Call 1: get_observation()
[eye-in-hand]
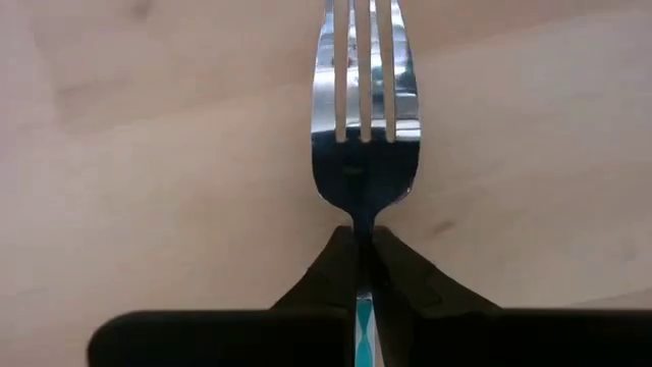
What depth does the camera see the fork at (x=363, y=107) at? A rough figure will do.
roughly 4 in
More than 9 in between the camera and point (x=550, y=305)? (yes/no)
no
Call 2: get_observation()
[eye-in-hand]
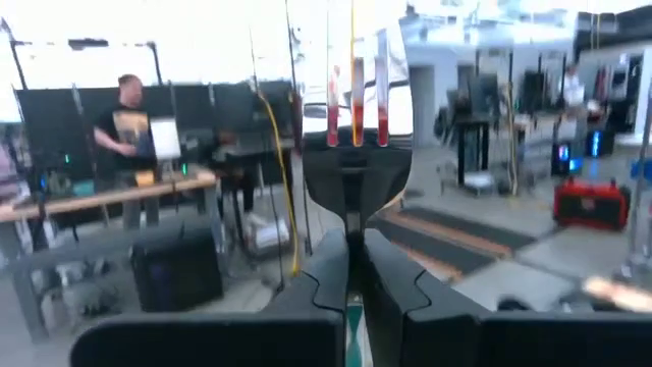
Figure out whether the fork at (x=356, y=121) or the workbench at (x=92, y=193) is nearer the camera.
the fork
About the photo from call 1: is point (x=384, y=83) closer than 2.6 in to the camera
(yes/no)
no
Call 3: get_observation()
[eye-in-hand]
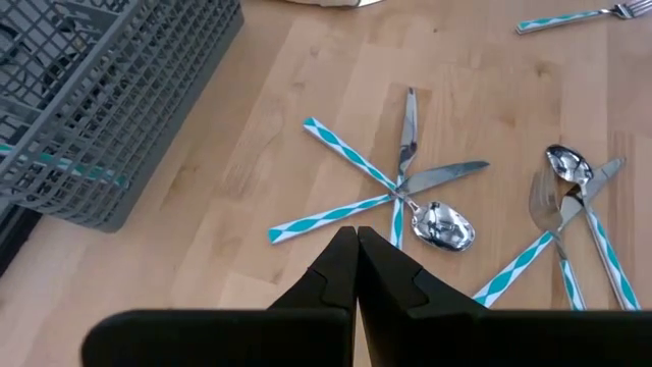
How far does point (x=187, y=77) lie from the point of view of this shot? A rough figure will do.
roughly 14 in
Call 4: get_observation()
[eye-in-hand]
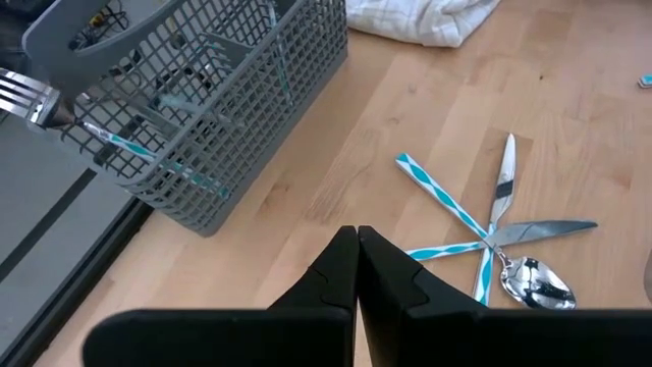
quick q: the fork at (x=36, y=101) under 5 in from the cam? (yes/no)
no
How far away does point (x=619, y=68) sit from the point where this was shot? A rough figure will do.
roughly 15 in
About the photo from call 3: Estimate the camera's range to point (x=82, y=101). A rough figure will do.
roughly 9 in
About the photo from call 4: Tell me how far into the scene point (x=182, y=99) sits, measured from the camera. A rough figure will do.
roughly 13 in
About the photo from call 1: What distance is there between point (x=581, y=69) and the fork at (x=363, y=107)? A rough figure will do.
roughly 3 in
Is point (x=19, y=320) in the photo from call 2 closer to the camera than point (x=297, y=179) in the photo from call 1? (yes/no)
no
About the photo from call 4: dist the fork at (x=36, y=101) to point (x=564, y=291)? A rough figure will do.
roughly 17 in
